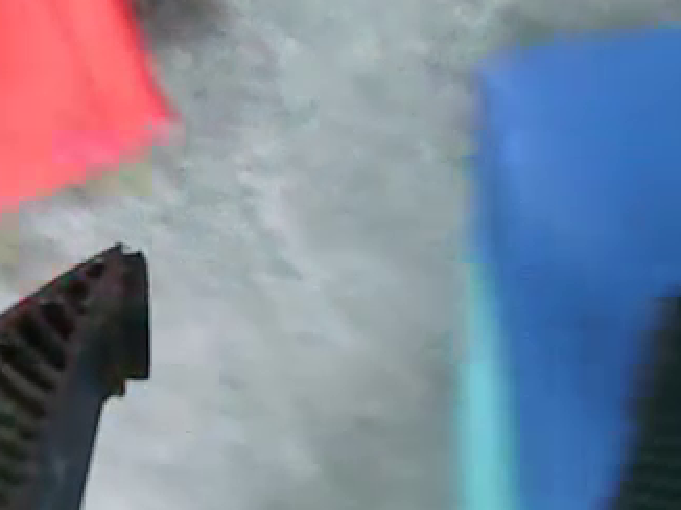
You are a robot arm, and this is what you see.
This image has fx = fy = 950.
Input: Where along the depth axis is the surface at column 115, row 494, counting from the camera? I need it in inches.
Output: 9.5 inches
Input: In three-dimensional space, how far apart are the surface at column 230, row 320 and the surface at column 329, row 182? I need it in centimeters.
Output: 4.1 centimeters
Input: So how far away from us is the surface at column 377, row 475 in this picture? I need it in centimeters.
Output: 24.1 centimeters
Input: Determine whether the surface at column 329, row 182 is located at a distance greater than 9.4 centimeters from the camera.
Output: yes
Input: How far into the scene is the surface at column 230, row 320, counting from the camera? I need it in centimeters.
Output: 22.3 centimeters
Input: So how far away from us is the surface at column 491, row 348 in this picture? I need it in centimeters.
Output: 21.9 centimeters
